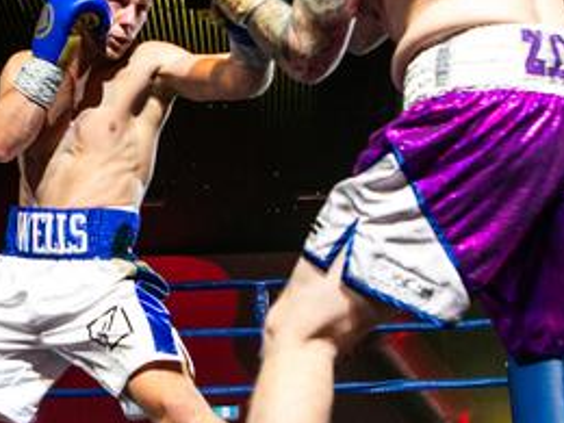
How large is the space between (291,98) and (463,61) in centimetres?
611

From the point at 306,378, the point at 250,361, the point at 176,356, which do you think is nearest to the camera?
the point at 306,378

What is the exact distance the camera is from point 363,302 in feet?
4.22

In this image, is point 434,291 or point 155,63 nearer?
point 434,291

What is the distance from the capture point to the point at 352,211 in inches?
51.6

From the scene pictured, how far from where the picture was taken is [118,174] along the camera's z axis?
7.50 feet

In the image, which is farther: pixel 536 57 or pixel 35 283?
pixel 35 283

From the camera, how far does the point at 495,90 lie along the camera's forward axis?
1.28m

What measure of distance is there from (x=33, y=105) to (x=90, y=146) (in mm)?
218

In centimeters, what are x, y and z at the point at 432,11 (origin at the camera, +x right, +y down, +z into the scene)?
(19, -25, 136)

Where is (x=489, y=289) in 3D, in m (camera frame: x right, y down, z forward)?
(0.25, 0.09, 1.33)

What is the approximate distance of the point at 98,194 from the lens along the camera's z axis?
225 centimetres

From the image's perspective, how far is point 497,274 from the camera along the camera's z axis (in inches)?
52.1

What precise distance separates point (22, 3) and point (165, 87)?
3.99m

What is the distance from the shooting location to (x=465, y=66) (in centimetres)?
131

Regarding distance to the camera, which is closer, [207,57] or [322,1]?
[322,1]

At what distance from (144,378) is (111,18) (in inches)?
30.6

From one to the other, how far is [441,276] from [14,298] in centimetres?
114

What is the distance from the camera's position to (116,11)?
2.33m

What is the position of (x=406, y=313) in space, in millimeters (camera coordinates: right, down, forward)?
(145, 118, 1275)

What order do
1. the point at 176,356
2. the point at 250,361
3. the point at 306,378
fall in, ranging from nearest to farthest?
the point at 306,378 → the point at 176,356 → the point at 250,361

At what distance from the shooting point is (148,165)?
237cm

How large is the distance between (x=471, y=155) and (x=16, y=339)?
121cm
